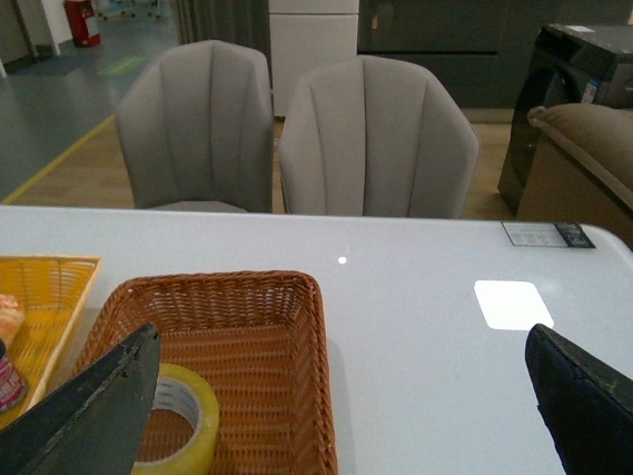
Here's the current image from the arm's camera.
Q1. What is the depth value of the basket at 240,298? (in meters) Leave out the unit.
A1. 0.543

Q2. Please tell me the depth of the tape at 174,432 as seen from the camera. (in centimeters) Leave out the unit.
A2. 42.7

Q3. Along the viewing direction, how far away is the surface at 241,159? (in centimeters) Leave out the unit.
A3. 122.1

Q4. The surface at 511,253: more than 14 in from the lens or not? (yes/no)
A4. yes

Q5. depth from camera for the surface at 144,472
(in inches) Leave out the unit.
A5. 13.2

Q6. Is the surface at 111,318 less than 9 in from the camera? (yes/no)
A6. no

